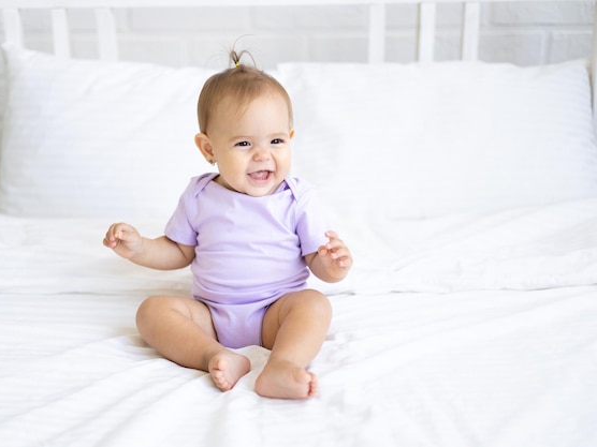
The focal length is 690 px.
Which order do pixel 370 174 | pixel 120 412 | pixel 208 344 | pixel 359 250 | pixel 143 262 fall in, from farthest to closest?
pixel 370 174, pixel 359 250, pixel 143 262, pixel 208 344, pixel 120 412

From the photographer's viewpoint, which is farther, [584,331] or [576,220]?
[576,220]

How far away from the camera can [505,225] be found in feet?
4.16

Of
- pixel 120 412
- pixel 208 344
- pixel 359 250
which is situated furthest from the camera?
pixel 359 250

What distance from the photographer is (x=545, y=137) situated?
1.46 m

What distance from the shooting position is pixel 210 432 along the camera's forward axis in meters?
0.67

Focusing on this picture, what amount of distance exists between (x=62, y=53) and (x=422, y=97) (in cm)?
86

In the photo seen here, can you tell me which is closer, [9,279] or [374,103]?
[9,279]

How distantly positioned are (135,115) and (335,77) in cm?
44

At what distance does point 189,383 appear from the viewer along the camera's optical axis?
2.54 feet

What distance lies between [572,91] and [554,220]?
0.40 m

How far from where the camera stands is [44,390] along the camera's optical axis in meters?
0.77

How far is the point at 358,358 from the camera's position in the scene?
33.0 inches

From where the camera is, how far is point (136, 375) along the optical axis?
31.6 inches

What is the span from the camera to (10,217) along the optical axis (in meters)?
1.37

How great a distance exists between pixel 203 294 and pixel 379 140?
616 mm

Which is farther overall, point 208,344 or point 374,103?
point 374,103

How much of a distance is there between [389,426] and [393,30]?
4.56 feet

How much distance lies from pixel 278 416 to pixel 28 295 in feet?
1.84

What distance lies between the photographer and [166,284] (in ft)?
3.62

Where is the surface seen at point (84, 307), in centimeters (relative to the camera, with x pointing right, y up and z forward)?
(-32, -13, 104)

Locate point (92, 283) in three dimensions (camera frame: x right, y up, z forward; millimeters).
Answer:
(-326, -95, 1091)

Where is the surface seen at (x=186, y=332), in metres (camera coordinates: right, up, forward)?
(-0.14, -0.14, 0.88)
